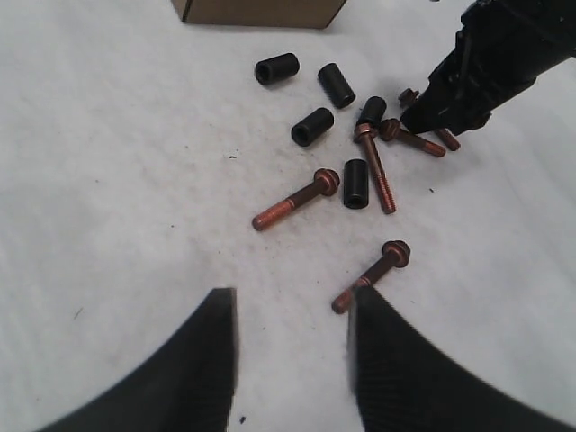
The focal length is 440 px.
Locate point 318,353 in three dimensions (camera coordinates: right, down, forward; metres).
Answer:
(0.017, 0.088, 0.250)

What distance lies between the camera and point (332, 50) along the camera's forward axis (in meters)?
0.404

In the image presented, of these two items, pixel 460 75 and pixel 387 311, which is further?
pixel 460 75

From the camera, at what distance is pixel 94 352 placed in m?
0.198

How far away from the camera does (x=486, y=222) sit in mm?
389

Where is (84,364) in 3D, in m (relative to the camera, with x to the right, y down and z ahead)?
(-0.088, 0.073, 0.194)

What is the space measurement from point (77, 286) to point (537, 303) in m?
0.344

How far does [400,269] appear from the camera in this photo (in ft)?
1.026

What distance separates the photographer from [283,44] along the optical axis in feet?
1.223

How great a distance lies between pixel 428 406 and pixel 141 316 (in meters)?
0.177

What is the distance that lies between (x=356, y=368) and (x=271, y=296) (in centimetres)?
14.6

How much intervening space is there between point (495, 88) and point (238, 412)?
0.265 m

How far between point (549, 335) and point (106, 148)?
35.4 cm

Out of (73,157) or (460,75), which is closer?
(73,157)

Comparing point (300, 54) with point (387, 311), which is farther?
point (300, 54)

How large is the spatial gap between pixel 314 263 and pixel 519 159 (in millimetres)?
309

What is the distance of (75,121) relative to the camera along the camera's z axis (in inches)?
9.74

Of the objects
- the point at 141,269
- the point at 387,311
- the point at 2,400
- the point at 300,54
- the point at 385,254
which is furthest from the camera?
the point at 300,54

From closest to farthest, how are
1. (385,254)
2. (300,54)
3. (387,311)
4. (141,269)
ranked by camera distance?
1. (387,311)
2. (141,269)
3. (385,254)
4. (300,54)

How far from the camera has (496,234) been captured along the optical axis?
38.8 centimetres

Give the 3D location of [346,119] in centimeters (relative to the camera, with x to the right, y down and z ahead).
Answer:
(4.7, -6.4, 36.6)

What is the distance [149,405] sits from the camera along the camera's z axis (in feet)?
0.221

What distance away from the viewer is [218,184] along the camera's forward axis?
0.273 meters
